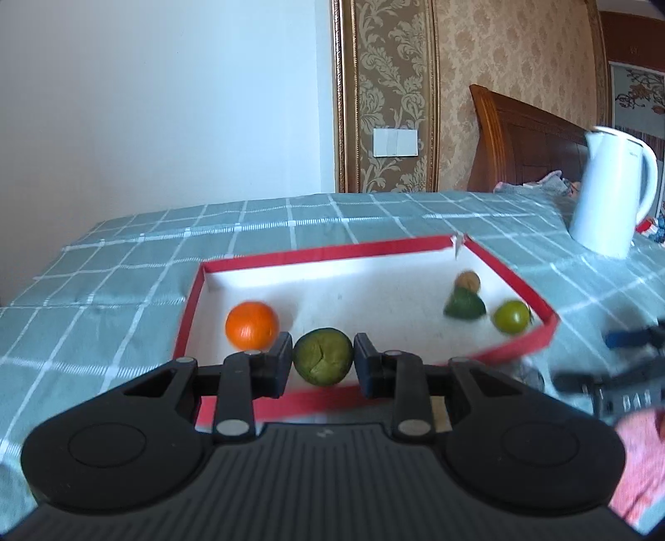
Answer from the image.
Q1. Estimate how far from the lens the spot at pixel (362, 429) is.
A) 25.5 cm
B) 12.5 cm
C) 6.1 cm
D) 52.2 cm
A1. C

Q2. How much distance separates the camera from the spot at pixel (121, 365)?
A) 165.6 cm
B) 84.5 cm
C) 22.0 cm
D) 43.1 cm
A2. C

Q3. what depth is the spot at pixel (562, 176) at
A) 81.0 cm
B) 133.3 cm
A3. B

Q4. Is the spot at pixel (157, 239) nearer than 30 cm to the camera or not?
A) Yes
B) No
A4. B

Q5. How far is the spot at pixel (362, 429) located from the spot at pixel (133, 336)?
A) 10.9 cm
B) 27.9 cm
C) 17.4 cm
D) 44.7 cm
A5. B

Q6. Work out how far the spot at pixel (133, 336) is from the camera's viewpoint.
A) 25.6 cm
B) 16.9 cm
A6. A

